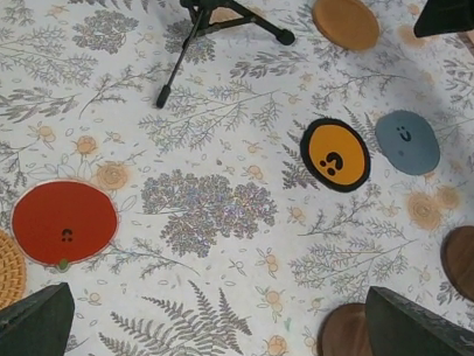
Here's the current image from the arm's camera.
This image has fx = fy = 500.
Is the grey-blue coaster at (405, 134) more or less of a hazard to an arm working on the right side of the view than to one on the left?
More.
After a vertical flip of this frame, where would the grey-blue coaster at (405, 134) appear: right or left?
Right.
